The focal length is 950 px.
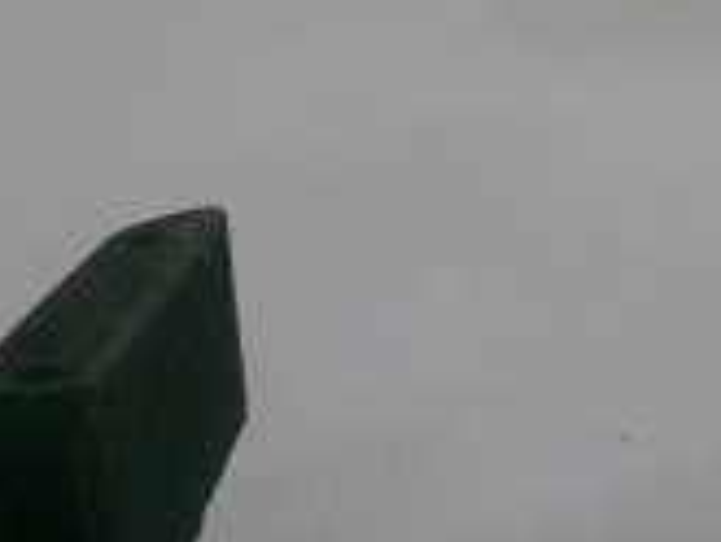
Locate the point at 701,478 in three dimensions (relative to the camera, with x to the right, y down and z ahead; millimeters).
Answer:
(60, 36, 158)

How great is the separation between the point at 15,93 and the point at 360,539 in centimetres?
16.4

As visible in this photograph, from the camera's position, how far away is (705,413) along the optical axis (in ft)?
0.556

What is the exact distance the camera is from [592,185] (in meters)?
0.223

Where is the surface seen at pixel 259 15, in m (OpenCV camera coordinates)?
(-0.028, -0.075, 0.293)

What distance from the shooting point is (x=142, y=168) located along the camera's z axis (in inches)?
9.29

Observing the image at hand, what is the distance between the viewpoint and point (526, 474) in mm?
162

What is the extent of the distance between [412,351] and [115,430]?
108 millimetres

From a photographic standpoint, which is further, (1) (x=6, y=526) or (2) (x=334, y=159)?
(2) (x=334, y=159)

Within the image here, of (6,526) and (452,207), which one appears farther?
(452,207)

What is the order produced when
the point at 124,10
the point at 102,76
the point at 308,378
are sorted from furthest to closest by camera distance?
the point at 124,10 > the point at 102,76 > the point at 308,378

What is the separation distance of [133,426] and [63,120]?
182 millimetres

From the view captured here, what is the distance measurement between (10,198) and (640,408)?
14.7cm

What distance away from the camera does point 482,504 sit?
15.8cm

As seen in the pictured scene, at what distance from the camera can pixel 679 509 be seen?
0.154m

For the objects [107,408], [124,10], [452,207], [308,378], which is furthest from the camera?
[124,10]

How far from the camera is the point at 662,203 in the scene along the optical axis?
21.7cm

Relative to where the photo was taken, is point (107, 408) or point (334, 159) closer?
point (107, 408)

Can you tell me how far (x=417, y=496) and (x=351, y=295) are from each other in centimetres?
5.2

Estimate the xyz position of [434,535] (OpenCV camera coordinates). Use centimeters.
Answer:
(1.3, 4.4, 15.4)

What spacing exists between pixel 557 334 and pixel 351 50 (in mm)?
123

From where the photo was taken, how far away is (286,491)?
0.162 meters

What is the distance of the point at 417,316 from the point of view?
7.60 inches
